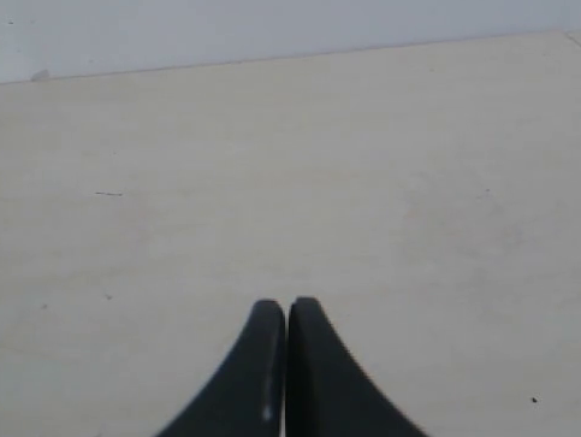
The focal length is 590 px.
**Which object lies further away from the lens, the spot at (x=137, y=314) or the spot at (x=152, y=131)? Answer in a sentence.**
The spot at (x=152, y=131) is further.

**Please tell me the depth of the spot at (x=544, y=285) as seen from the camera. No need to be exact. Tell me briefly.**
Roughly 361 millimeters from the viewpoint.

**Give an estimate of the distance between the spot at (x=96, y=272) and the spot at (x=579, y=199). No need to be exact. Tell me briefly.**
About 338 millimeters, straight-line.

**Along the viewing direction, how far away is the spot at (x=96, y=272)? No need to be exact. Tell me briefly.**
Maybe 398 millimeters.

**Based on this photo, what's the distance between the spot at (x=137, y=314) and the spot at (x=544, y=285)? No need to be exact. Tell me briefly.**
Close to 246 millimeters.

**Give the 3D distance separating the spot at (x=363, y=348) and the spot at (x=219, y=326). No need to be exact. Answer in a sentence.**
My estimate is 85 millimeters.

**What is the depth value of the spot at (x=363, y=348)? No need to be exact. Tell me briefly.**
Around 333 millimeters.

